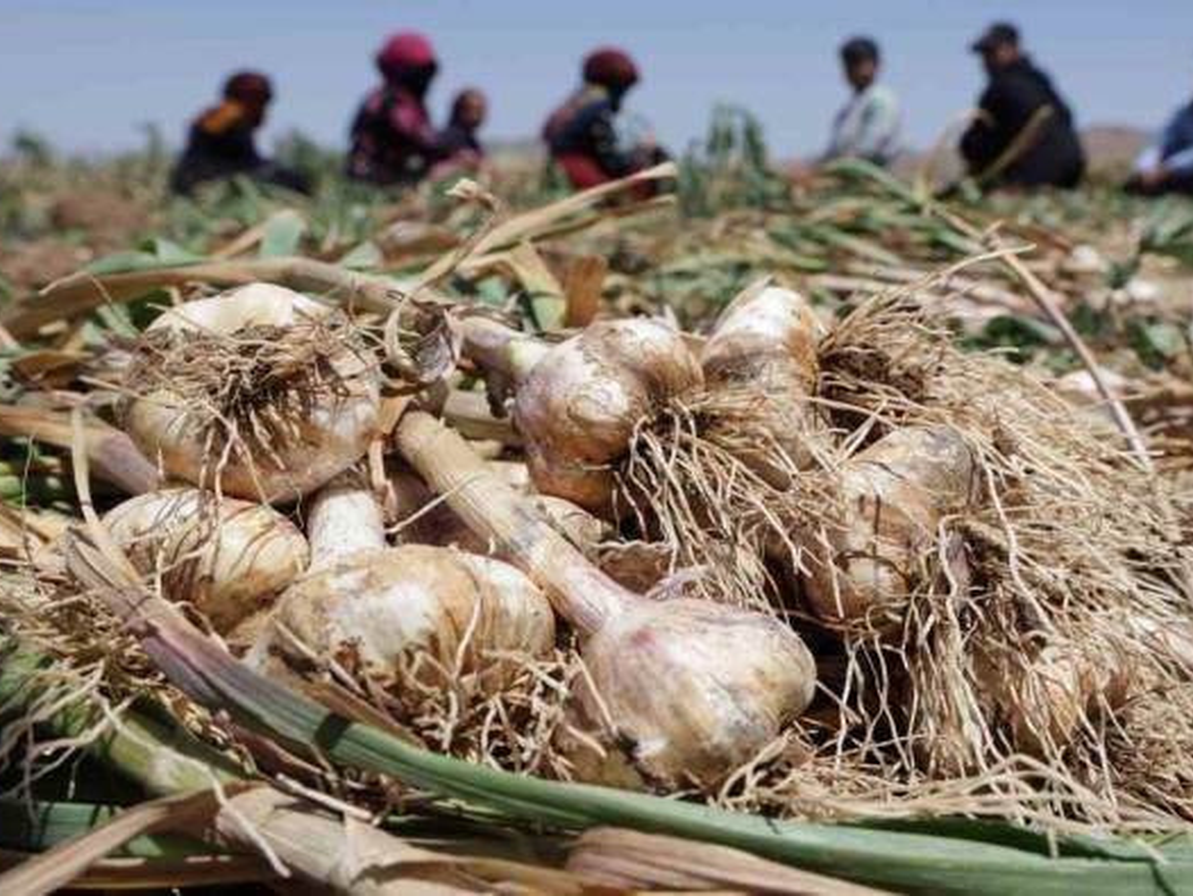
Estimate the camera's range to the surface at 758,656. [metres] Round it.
0.41m

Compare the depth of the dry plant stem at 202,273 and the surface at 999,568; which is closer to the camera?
the surface at 999,568

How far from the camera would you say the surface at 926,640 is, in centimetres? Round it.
45cm

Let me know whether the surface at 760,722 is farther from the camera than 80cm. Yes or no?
no

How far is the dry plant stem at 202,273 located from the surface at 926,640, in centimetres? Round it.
24cm

